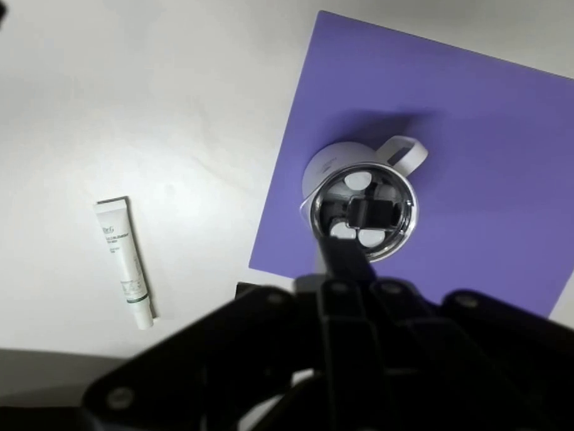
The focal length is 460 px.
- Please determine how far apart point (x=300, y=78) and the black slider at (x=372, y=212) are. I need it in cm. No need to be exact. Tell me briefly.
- That's roughly 15 cm.
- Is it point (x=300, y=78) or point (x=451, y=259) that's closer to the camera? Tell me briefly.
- That would be point (x=300, y=78).
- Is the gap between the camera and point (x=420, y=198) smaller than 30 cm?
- No
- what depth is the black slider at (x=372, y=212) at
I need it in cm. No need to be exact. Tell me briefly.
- Maybe 37 cm.
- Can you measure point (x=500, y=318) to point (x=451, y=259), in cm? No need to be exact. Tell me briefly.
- My estimate is 39 cm.
